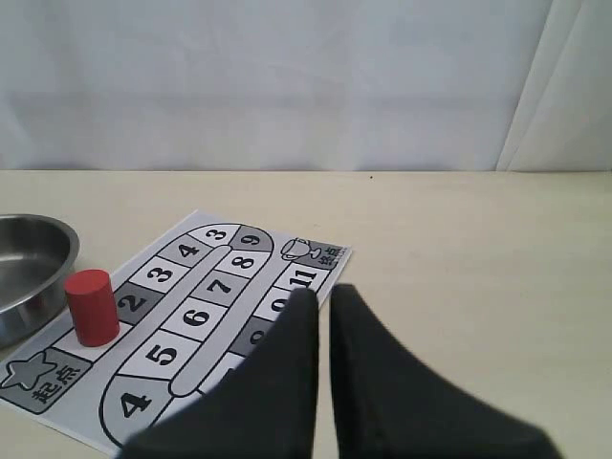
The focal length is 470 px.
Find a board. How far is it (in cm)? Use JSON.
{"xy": [203, 294], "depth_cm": 45.5}
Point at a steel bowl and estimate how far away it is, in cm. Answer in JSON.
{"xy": [39, 246], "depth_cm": 49.1}
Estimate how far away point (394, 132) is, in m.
0.686
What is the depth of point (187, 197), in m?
0.630
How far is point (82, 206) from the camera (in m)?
0.602
